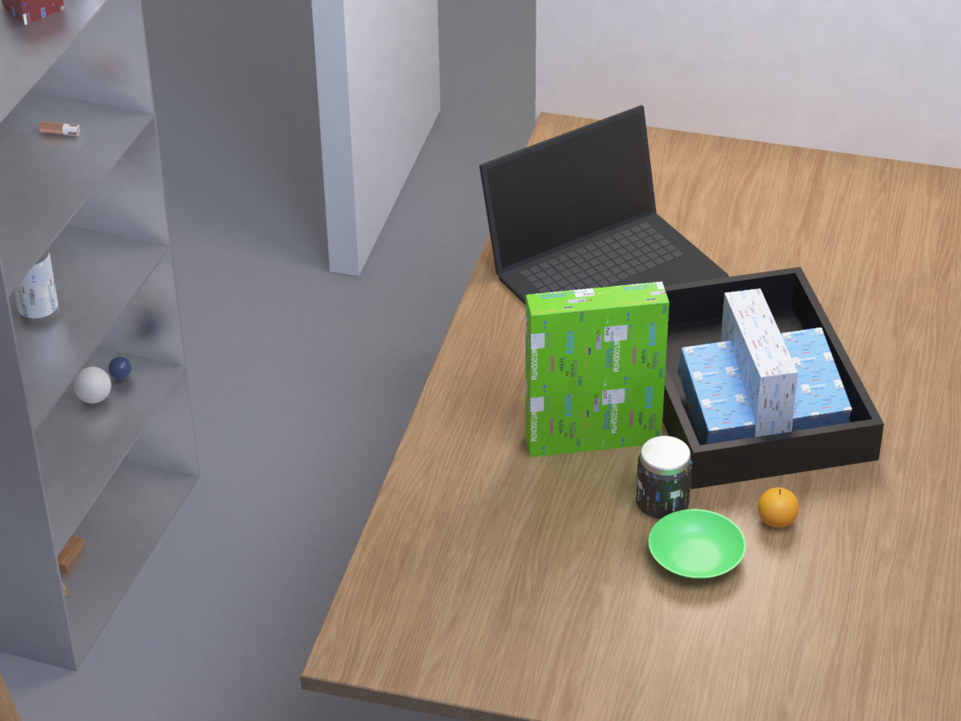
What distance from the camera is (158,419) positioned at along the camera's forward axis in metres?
4.239

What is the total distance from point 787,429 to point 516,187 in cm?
65.3

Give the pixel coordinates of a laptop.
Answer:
[585,214]

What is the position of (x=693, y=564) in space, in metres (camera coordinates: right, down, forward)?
(0.312, 0.298, 3.233)

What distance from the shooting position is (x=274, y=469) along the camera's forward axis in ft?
14.190

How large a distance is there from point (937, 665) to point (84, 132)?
1.659m

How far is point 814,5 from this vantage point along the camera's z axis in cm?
386.4

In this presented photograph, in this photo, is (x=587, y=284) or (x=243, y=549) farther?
(x=243, y=549)

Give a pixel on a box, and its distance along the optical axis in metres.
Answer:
(761,360), 3.342 metres

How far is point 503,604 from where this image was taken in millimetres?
3180

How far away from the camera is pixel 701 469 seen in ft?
10.949

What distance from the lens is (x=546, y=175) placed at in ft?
12.254

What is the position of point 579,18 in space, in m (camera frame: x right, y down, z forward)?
(0.179, -0.617, 4.003)

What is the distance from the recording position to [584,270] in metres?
3.759

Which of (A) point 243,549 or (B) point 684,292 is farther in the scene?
(A) point 243,549

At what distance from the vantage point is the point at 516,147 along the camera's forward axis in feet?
16.933

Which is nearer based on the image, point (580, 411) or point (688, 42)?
point (580, 411)

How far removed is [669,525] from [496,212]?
702mm

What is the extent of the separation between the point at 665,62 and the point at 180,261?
1.328m
